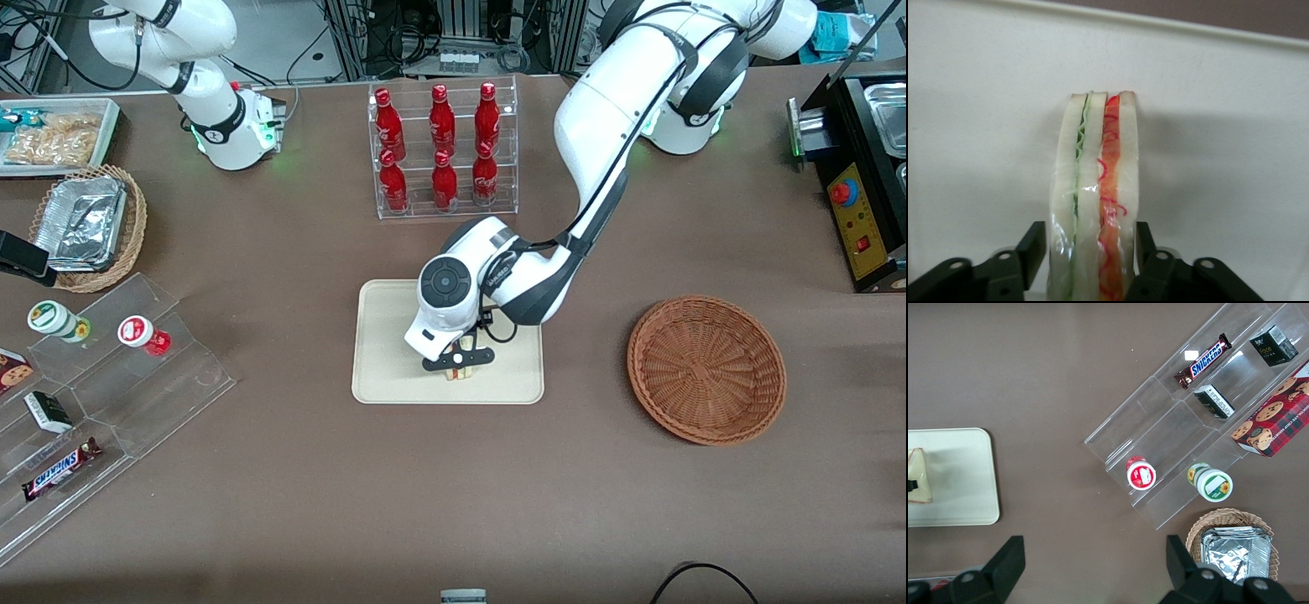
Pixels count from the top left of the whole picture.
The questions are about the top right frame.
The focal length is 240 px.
**quick q: pixel column 1244, row 36 farther from cam than the sandwich at pixel column 1095, row 188? Write 1 for yes and 0 for no.**
1

**Work out which of pixel column 1092, row 185 and pixel column 1287, row 63 is closer to the camera. Answer in a sentence.**
Of the two, pixel column 1092, row 185 and pixel column 1287, row 63, the one nearest the camera is pixel column 1092, row 185.

**Tell me if pixel column 1125, row 217 is farther away than pixel column 1044, row 143. Write 1 for yes and 0 for no.**
0

**Depth estimate for pixel column 1281, row 110, please. Answer in a sentence.**
The distance between the lens and pixel column 1281, row 110 is 180 mm.

**From this vantage point, how far off is pixel column 1252, row 72? Answer in a sentence.**
Pixel column 1252, row 72 is at a depth of 173 mm.

**Checking: how far is the sandwich at pixel column 1095, row 188 from pixel column 1252, row 72? Answer in a sentence.**
Between the sandwich at pixel column 1095, row 188 and pixel column 1252, row 72, the distance is 140 mm.

**What's the 3D distance pixel column 1287, row 63 to pixel column 1244, row 36? Answer in a sentence.**
Pixel column 1244, row 36 lies at a distance from pixel column 1287, row 63 of about 38 mm.

**Quick check: how far is pixel column 1281, row 110 from pixel column 1125, row 217? Answer in a sentence.**
Between pixel column 1281, row 110 and pixel column 1125, row 217, the distance is 146 mm.

